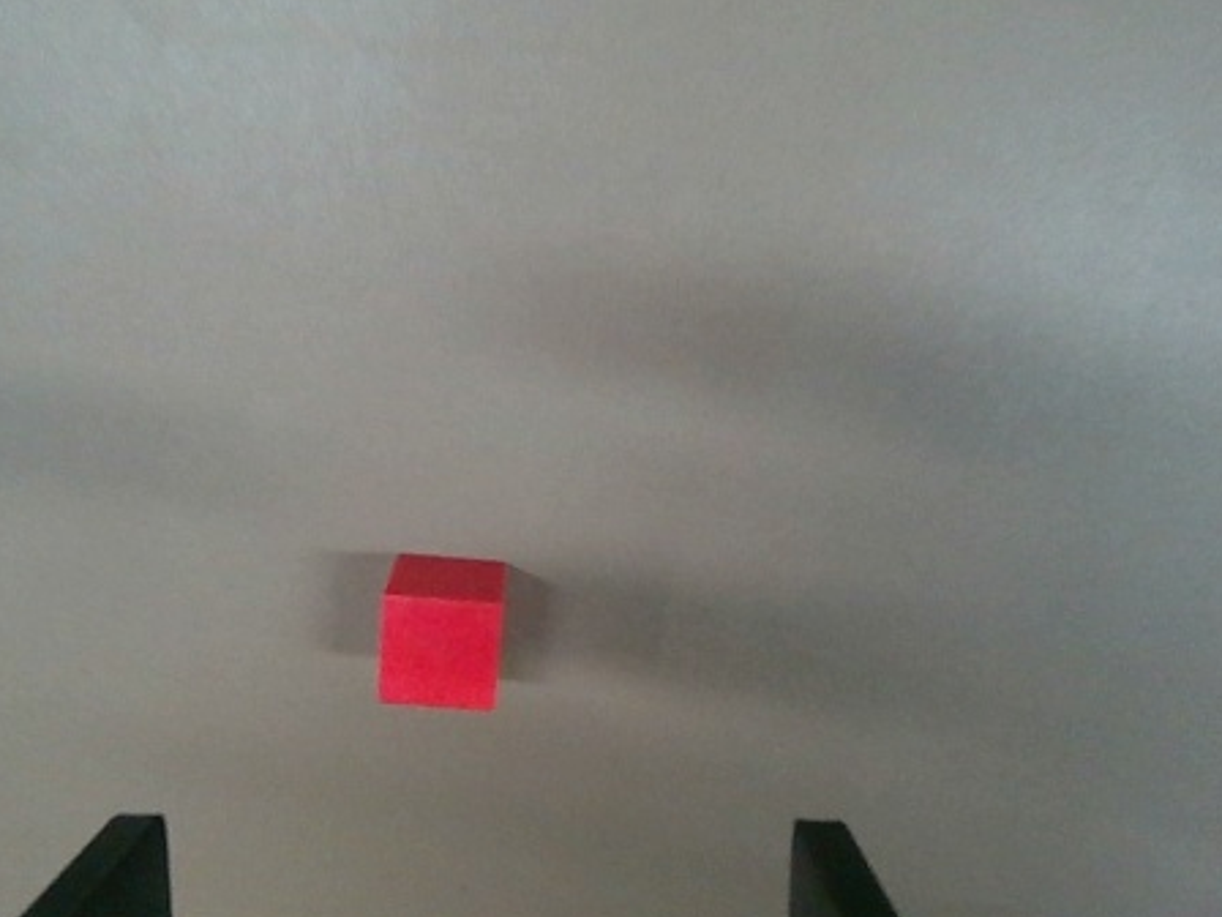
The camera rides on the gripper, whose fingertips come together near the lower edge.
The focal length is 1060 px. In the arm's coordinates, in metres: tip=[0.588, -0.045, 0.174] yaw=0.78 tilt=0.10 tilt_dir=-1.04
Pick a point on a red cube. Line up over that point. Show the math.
Red cube: at (443, 634)
Where the gripper would land: (526, 599)
Gap right in the image ≈ -0.022 m
Gap up in the image ≈ -0.002 m
Image right, in the arm's axes = (cos(yaw), sin(yaw)) = (cos(0.78), sin(0.78)) = (0.711, 0.703)
Image up, in the arm's axes = (-sin(yaw), cos(yaw)) = (-0.703, 0.711)
Move = gap right × image right + gap up × image up = -0.022 × (0.711, 0.703) + (-0.002) × (-0.703, 0.711) = (-0.014, -0.017) m
Goal = tip + move = (0.588, -0.045) + (-0.014, -0.017) = (0.574, -0.062) m
Length of the move = √((-0.014)² + (-0.017)²) = 0.022 m
Lined up before the move (within 0.02 m)? 0.022 ≥ 0.02, so no
